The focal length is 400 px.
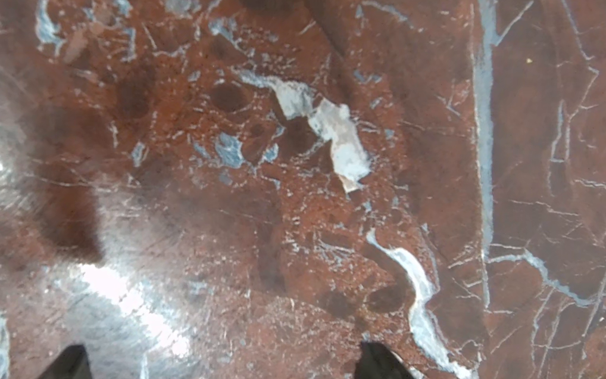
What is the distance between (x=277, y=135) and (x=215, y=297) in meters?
0.054

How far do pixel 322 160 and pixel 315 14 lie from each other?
4.2cm

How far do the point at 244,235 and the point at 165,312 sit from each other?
0.034 m

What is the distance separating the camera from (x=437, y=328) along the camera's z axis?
188mm

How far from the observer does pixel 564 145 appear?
17.4cm

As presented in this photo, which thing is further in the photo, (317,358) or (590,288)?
(590,288)

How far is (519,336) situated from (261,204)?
15.2cm

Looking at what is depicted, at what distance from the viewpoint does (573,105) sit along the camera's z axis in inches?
6.61

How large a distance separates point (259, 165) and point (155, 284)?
4.7cm

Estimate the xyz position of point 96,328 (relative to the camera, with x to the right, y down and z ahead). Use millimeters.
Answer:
(-64, 40, 118)

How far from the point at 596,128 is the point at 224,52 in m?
0.153

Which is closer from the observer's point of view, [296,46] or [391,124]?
[296,46]

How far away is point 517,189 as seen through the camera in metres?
0.174

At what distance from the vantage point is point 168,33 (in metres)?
0.093

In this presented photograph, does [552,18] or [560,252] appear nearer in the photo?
[552,18]

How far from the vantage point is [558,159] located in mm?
176

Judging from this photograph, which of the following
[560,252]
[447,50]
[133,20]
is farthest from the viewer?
[560,252]

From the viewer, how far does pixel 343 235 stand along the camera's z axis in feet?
0.478

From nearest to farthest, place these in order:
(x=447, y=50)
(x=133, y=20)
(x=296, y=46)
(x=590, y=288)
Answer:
(x=133, y=20) < (x=296, y=46) < (x=447, y=50) < (x=590, y=288)

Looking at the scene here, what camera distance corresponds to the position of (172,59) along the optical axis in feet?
0.316

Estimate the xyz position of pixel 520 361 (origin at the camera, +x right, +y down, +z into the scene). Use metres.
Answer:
(0.099, 0.074, 0.225)

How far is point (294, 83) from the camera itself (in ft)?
0.375

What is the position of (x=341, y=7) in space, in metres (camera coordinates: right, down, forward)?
(0.010, -0.048, 0.111)
